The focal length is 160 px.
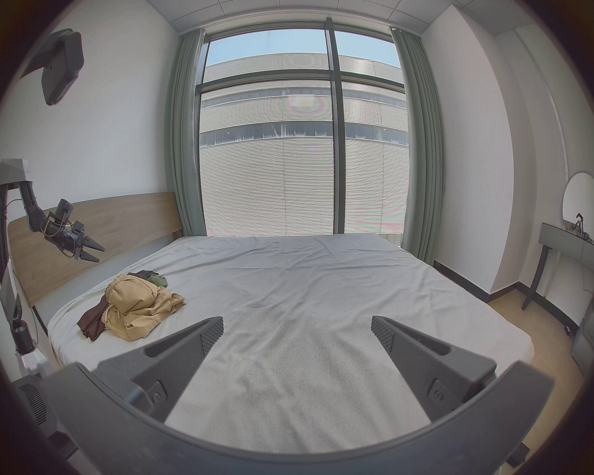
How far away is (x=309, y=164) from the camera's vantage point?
1.464 m

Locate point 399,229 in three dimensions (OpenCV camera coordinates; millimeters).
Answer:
(1075, -87, 1496)

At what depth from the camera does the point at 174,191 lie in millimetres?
1332

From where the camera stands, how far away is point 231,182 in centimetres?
148.0

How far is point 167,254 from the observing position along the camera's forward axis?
39.64 inches

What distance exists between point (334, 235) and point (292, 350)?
117.2cm

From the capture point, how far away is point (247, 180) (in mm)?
1480

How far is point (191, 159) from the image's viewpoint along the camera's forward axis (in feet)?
4.137

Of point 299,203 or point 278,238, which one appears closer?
point 278,238

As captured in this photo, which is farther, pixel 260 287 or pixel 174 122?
pixel 174 122

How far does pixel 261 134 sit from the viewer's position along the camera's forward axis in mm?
1377

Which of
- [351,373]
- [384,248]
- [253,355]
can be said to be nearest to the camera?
[351,373]

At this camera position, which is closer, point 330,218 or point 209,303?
point 209,303

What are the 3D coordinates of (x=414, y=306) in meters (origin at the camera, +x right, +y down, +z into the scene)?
(0.422, 0.244, 0.467)

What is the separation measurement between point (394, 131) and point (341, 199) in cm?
93.1

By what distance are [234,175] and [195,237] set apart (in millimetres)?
729

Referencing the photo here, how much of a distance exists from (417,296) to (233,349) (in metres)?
0.668

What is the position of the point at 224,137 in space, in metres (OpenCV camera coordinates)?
(-0.722, -1.013, 1.370)

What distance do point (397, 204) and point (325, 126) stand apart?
1.051 meters

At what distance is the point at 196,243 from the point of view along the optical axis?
4.106ft

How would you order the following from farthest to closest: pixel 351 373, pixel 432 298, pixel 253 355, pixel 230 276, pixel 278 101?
pixel 278 101 > pixel 230 276 > pixel 432 298 > pixel 253 355 > pixel 351 373

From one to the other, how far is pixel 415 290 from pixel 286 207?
1270 millimetres

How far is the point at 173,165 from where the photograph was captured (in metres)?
1.249
